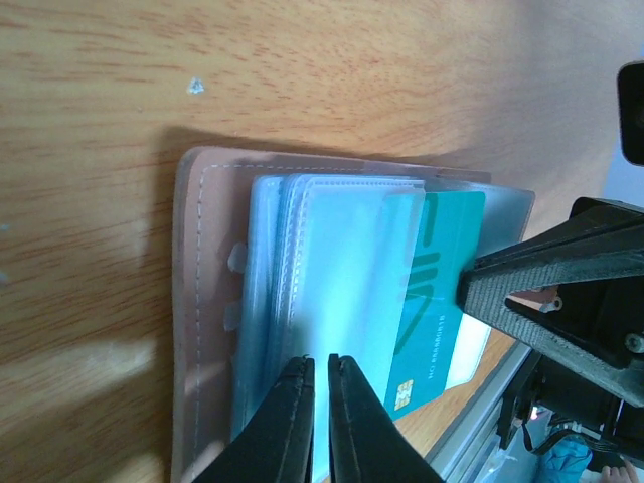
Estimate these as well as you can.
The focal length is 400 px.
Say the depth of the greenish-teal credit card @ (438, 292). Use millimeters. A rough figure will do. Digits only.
136
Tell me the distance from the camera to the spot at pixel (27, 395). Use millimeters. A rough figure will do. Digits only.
64
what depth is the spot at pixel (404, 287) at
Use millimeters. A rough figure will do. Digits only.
121
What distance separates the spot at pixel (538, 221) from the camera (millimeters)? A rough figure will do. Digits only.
305
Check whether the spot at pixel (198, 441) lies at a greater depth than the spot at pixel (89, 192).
Yes.
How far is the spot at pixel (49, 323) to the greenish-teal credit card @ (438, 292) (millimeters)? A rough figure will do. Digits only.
112
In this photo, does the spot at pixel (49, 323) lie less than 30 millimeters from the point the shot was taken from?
No.
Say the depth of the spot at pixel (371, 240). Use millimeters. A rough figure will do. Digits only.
103
